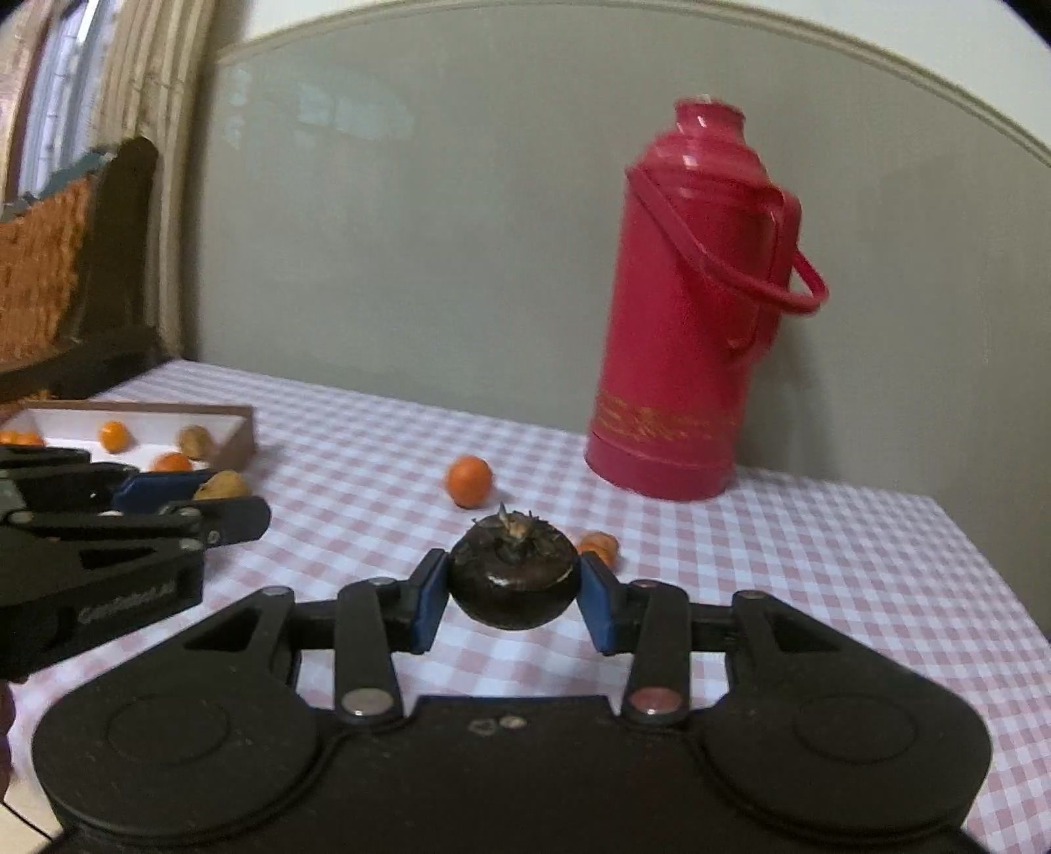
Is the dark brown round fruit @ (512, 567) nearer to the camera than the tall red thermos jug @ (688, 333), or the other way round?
dark brown round fruit
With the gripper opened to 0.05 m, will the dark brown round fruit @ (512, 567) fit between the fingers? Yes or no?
yes
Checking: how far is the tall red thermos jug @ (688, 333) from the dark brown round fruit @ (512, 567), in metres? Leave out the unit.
0.31
